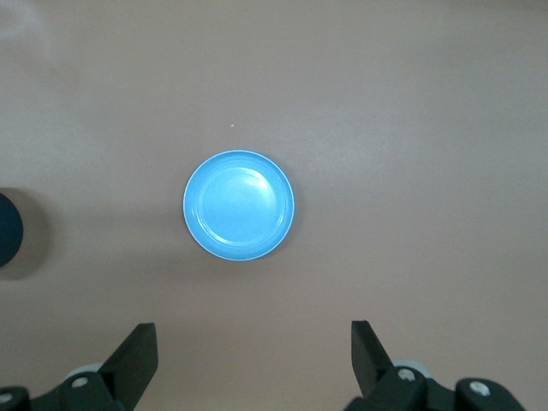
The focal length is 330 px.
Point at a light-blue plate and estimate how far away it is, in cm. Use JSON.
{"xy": [238, 201], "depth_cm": 60.0}
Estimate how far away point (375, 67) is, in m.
0.589
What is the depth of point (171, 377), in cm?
63.8
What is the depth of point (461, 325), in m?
0.629
